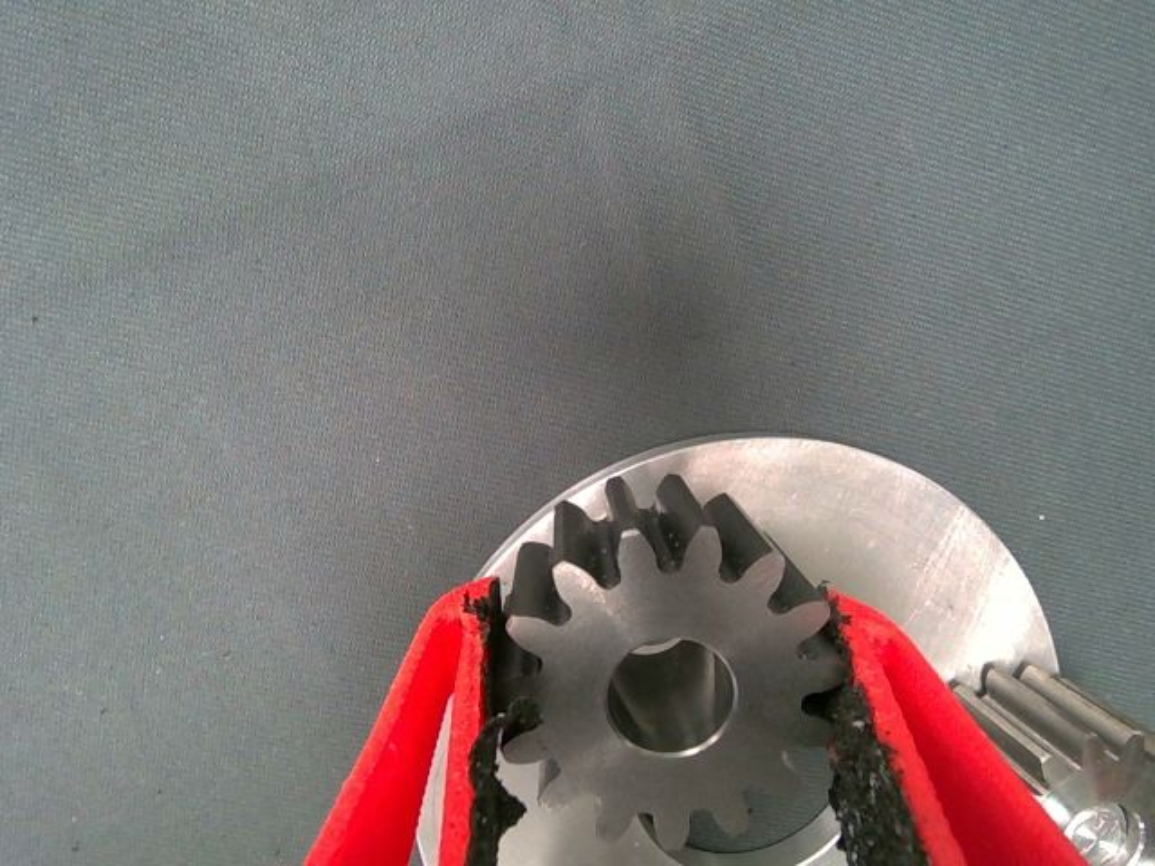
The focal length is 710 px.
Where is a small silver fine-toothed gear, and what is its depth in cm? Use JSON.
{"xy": [663, 621], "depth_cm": 8.1}
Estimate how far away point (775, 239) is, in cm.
14.2
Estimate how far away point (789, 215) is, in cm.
14.2
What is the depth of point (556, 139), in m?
0.135
